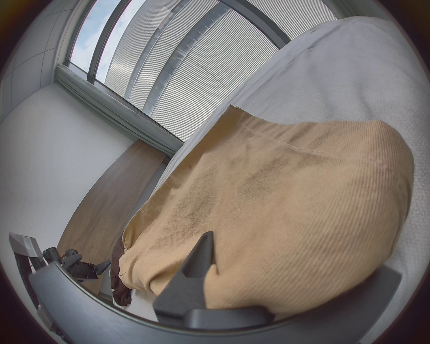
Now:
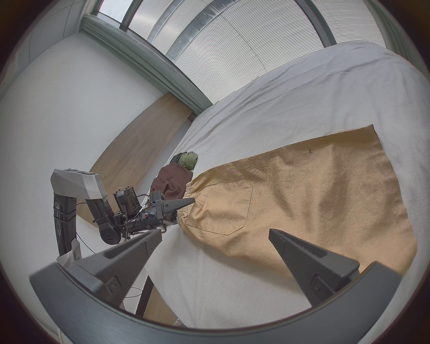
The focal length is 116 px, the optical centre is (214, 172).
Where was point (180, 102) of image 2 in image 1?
[152, 147]
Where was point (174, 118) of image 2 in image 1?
[146, 165]
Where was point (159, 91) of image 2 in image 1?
[129, 140]
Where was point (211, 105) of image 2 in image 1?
[182, 145]
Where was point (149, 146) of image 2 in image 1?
[120, 202]
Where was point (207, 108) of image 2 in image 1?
[178, 150]
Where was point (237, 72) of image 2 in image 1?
[200, 104]
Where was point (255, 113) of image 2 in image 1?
hidden
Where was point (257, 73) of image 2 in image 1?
[220, 101]
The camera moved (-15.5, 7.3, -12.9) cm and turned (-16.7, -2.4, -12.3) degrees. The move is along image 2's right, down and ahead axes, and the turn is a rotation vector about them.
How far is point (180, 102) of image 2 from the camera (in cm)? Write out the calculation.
Same point in image 1: (152, 147)
Lens distortion: too large to triangulate
Depth ~ 124.4 cm
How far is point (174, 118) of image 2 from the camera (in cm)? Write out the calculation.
Same point in image 1: (146, 165)
Lens distortion: too large to triangulate
Depth ~ 115.6 cm
